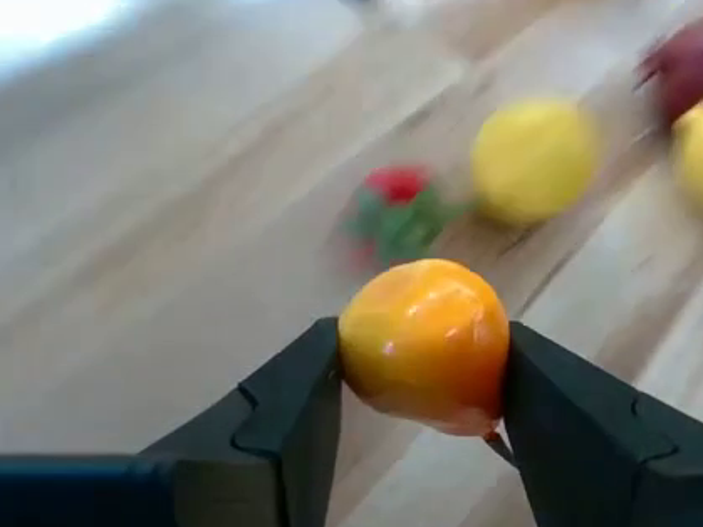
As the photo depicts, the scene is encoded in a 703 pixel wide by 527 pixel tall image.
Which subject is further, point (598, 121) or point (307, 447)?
point (598, 121)

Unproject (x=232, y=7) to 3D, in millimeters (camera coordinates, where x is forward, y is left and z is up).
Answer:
(237, 52, 112)

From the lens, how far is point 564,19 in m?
0.272

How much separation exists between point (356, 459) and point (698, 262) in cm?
16.7

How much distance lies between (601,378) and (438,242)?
4.95 inches

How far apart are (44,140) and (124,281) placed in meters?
0.063

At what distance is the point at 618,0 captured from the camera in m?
0.287

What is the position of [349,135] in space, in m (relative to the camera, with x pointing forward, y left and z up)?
(0.217, 0.001, 0.051)

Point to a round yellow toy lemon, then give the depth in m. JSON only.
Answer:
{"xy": [534, 158], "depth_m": 0.186}

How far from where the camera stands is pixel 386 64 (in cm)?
23.7

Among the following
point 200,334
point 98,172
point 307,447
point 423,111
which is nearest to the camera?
point 307,447

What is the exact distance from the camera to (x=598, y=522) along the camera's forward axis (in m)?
0.064

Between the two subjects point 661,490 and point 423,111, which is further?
point 423,111

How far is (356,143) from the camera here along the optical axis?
0.708ft

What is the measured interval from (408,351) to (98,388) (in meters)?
0.107

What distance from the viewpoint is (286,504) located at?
0.064 meters

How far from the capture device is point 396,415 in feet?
0.305

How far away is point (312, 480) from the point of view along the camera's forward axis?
0.078 meters

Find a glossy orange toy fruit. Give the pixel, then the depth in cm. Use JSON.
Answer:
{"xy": [425, 339], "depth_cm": 8.4}
